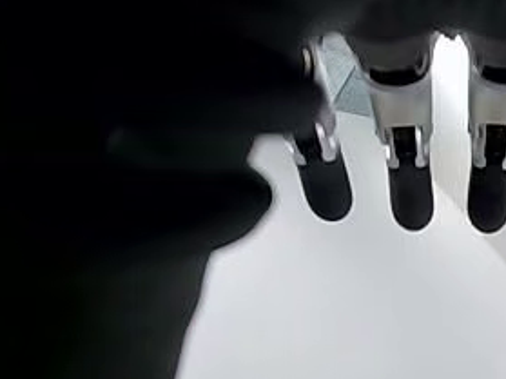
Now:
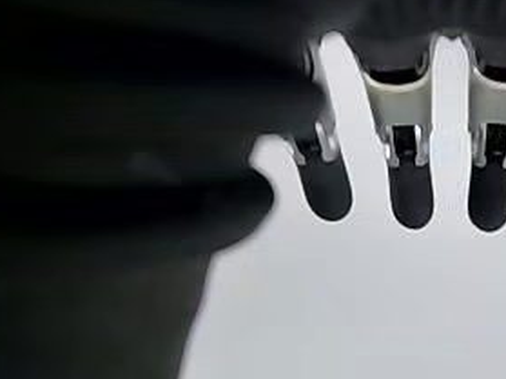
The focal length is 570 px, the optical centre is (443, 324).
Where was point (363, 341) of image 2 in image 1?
out of view
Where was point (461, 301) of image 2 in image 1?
out of view
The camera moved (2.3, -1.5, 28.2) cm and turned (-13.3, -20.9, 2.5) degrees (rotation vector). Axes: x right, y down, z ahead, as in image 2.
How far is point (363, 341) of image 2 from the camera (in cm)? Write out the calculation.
In image 1: out of view, so can't triangulate
Estimated depth ≈ 75.1 cm
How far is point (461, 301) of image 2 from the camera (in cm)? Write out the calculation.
In image 1: out of view, so can't triangulate
Estimated depth ≈ 84.5 cm
